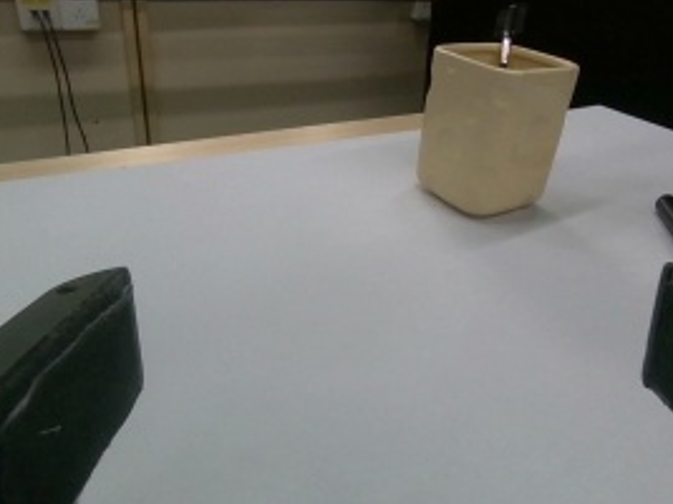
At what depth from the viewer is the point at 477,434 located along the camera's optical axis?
0.23 metres

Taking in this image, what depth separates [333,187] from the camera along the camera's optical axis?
43.1 cm

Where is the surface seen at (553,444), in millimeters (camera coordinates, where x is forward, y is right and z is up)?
(229, 91, -81)

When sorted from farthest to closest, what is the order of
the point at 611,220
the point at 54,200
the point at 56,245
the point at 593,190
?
the point at 593,190
the point at 611,220
the point at 54,200
the point at 56,245

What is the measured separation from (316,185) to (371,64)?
1.49 meters

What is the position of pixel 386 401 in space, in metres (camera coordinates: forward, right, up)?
(0.244, 0.022, -0.067)

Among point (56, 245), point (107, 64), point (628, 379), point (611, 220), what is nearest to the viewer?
point (628, 379)

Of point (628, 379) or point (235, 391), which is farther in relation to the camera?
point (628, 379)

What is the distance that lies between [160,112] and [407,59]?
0.85m

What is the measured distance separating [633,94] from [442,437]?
98.1 cm

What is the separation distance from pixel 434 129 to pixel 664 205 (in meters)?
0.19

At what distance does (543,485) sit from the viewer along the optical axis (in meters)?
0.21

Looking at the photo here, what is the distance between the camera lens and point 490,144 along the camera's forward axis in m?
0.37

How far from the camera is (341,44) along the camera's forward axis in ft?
5.60

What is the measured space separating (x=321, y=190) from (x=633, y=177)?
11.60 inches

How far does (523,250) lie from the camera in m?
0.37

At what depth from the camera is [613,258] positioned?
369 millimetres

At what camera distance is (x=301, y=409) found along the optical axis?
0.776 ft

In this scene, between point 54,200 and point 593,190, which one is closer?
point 54,200

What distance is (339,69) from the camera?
174.7cm

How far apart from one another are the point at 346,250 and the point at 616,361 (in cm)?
16.6

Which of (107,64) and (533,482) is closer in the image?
(533,482)

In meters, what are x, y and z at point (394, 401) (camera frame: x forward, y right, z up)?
(0.244, 0.026, -0.067)
